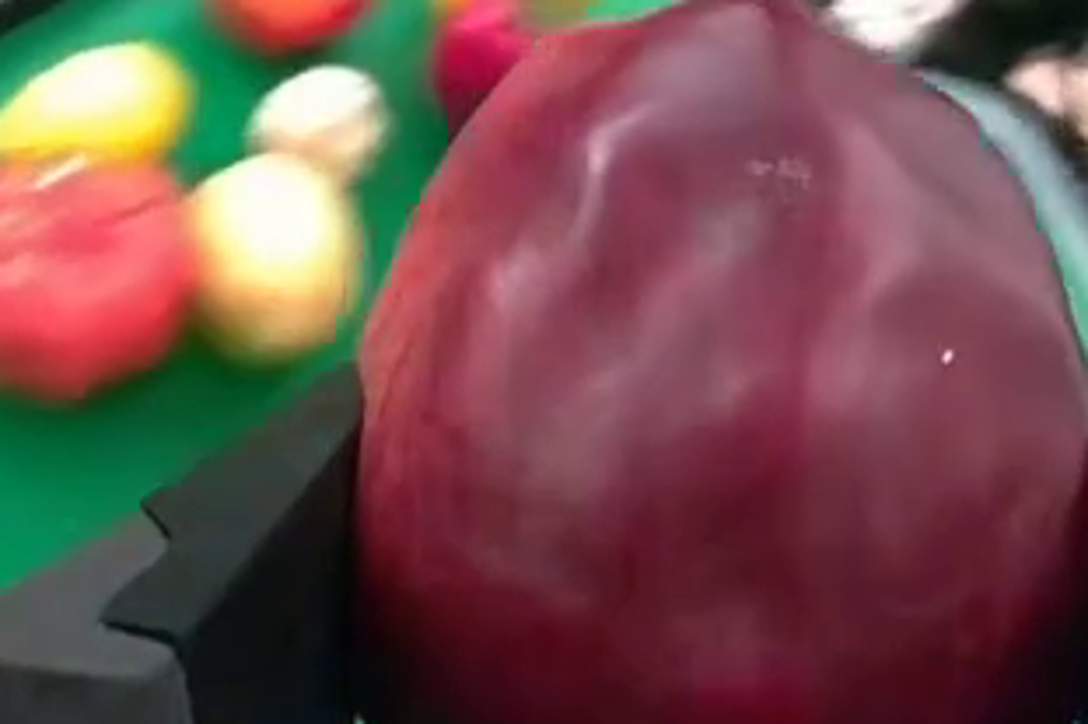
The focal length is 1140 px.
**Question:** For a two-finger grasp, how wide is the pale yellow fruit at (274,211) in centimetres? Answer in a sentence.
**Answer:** The width across the pale yellow fruit at (274,211) works out to 5.7 cm.

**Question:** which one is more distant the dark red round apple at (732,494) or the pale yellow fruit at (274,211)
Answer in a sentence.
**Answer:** Of the dark red round apple at (732,494) and the pale yellow fruit at (274,211), the one sitting further away is the pale yellow fruit.

